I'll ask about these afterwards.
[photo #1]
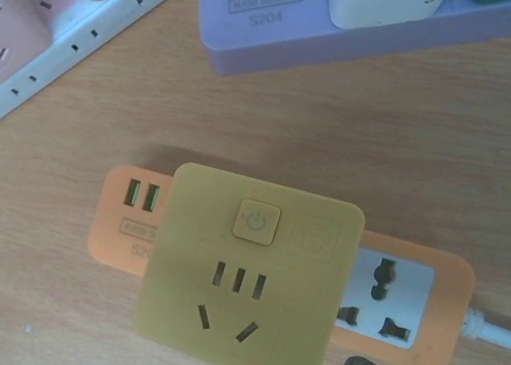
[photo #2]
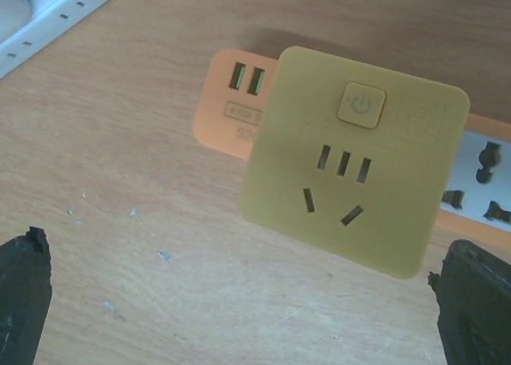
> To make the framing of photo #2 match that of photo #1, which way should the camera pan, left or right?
Right.
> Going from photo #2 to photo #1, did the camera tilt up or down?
Up.
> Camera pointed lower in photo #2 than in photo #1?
Yes.
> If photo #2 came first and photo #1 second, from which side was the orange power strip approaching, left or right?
Right.
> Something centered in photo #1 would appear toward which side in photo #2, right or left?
Right.
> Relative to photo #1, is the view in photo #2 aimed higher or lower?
Lower.
